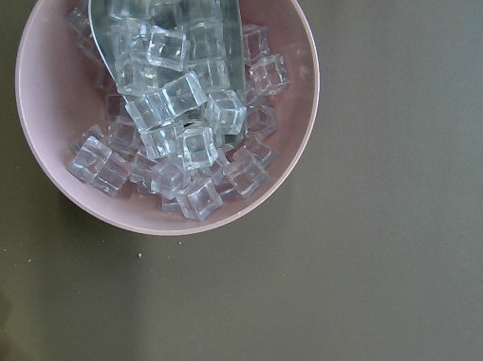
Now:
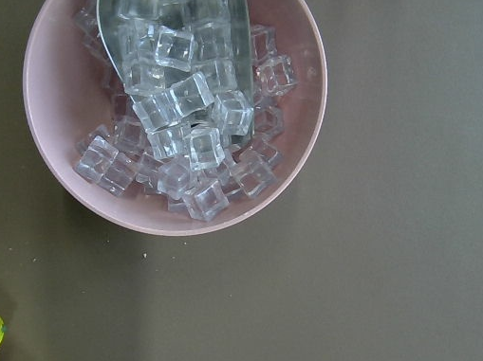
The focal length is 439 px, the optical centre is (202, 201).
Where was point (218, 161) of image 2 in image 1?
[211, 160]
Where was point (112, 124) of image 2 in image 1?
[106, 124]
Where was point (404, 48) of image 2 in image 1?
[397, 47]
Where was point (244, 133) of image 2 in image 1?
[237, 132]
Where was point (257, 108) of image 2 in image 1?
[250, 107]
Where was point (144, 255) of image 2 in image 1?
[139, 255]
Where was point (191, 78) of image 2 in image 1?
[183, 77]
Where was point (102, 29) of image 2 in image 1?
[94, 29]
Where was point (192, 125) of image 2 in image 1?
[185, 125]
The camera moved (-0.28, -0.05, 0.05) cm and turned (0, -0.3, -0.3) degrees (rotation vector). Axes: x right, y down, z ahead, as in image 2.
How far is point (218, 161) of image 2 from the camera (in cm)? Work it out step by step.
In image 1: (211, 160)
Lens distortion: small
Corrected for the turn = (211, 160) rotated by (0, 0.3, 0.3) degrees = (214, 160)
Disparity in x = 214 - 218 = -4 px, too small to triangulate
Depth by eye ≈ 29.7 cm
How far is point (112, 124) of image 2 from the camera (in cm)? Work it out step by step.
In image 1: (106, 124)
Lens distortion: small
Corrected for the turn = (106, 124) rotated by (0, 0.3, 0.3) degrees = (109, 124)
Disparity in x = 109 - 112 = -3 px, too small to triangulate
Depth by eye ≈ 36.3 cm
